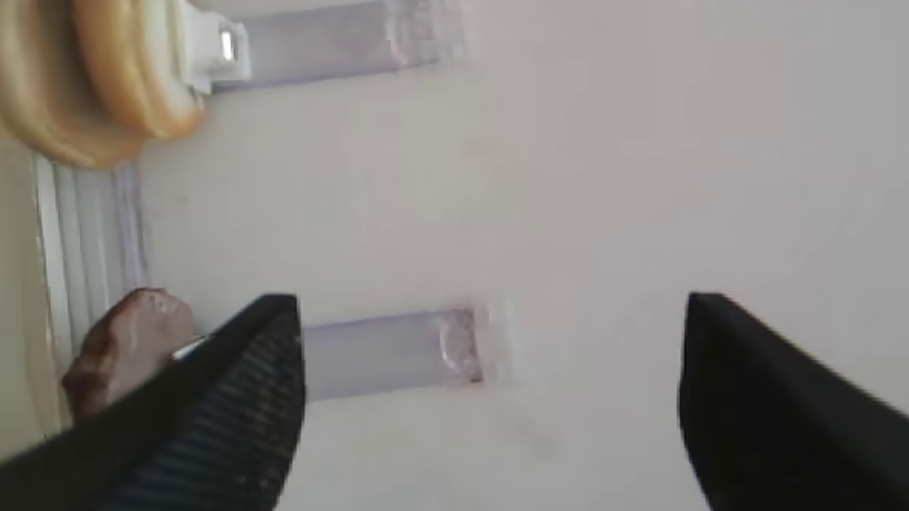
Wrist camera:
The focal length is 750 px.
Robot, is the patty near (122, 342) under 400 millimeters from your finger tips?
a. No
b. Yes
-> b. Yes
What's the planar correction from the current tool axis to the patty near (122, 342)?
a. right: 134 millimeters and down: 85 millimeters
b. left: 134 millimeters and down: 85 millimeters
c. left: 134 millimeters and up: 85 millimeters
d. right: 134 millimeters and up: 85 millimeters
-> b. left: 134 millimeters and down: 85 millimeters
